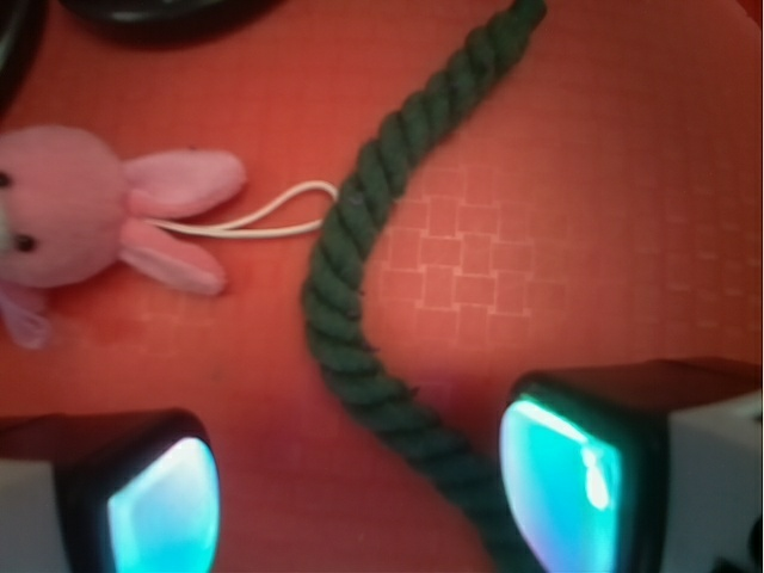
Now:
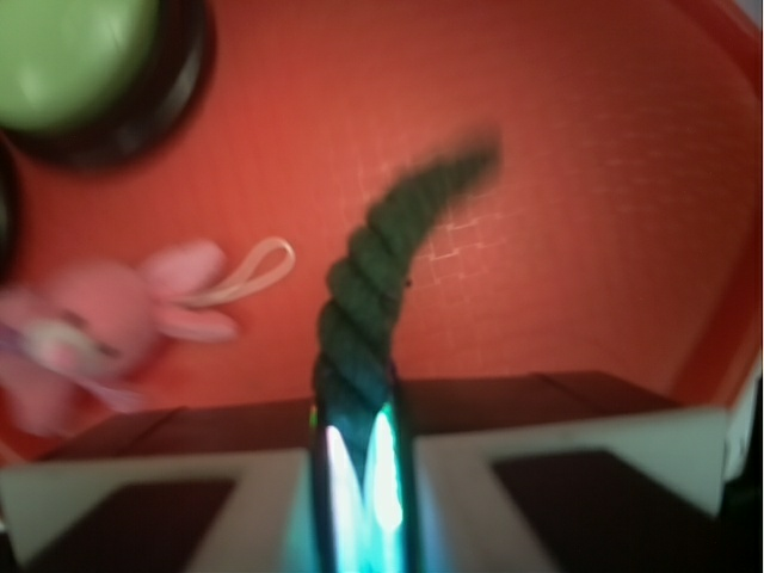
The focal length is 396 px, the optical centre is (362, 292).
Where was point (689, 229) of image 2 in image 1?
out of view
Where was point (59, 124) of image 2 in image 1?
out of view
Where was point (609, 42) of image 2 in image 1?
out of view
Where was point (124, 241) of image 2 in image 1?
[125, 126]
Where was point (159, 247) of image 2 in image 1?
[164, 147]
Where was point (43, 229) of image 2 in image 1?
[38, 86]
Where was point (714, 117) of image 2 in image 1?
out of view
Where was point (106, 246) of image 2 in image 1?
[101, 126]
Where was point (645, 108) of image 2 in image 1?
out of view
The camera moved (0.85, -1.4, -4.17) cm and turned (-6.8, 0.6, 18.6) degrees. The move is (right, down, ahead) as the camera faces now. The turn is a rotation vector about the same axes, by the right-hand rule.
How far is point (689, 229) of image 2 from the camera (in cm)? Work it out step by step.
Match in image 1: out of view, so can't triangulate
Estimated depth ≈ 13.1 cm
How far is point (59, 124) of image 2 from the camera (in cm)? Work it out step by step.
Match in image 1: out of view, so can't triangulate
Estimated depth ≈ 10.7 cm
